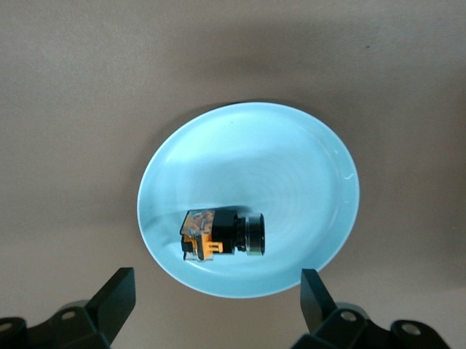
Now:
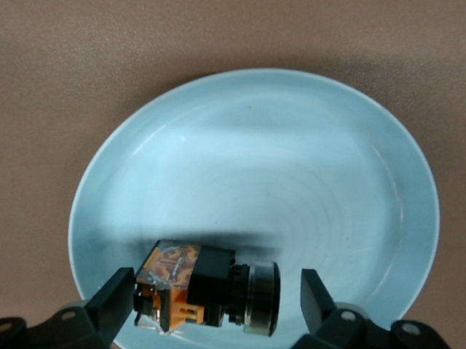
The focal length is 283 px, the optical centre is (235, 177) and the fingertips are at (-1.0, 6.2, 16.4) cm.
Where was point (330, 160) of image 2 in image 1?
[288, 147]
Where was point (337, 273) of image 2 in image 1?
[304, 216]
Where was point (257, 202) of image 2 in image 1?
[246, 178]
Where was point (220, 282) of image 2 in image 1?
[229, 228]
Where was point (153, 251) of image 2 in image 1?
[187, 217]
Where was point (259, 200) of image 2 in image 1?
[247, 177]
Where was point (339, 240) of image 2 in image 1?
[302, 195]
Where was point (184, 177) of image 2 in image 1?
[198, 170]
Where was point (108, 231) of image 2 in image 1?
[158, 209]
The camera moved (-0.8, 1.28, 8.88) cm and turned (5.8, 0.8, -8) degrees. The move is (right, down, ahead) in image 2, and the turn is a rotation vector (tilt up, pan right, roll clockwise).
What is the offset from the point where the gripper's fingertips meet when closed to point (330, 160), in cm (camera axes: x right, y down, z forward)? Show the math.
Match in image 1: (288, 147)
Lens distortion: small
With the camera's turn undone = (288, 147) rotated by (-5.8, -0.8, 8) degrees = (285, 183)
Disparity in x = 285 - 330 = -45 px
Pixels from centre = 285 - 235 = 50 px
Depth = (focal length * move right - pixels from centre * move ahead) / disparity = (283 * (-0.8) - 50 * 8.88) / (-45) = (-226.4 - 444) / (-45) = -670.4 / (-45) = 14.9 cm
Right of the camera = (x - centre x) * depth / focal length = (330 - 235) * 14.9 / 283 = 5.0 cm
Down from the camera = (y - centre y) * depth / focal length = (160 - 177) * 14.9 / 283 = -0.9 cm
From the fingertips = (right, down, depth) - fingertips = (5.0, -0.9, 14.9) - (-1.0, 6.2, 16.4) = (6.0, -7.1, -1.5) cm
Is that point where the fingertips would close? no
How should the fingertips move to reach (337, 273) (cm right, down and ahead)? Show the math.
Match in image 1: (304, 216)
Lens distortion: small
With the camera's turn undone = (304, 216) rotated by (-5.8, -0.8, 8) degrees = (293, 255)
Disparity in x = 293 - 337 = -44 px
Pixels from centre = 293 - 235 = 58 px
Depth = (focal length * move right - pixels from centre * move ahead) / disparity = (283 * (-0.8) - 58 * 8.88) / (-44) = (-226.4 - 515.04) / (-44) = -741.44 / (-44) = 16.9 cm
Right of the camera = (x - centre x) * depth / focal length = (337 - 235) * 16.9 / 283 = 6.1 cm
Down from the camera = (y - centre y) * depth / focal length = (273 - 177) * 16.9 / 283 = 5.7 cm
From the fingertips = (right, down, depth) - fingertips = (6.1, 5.7, 16.9) - (-1.0, 6.2, 16.4) = (7.1, -0.5, 0.5) cm
Is that point where the fingertips would close? no
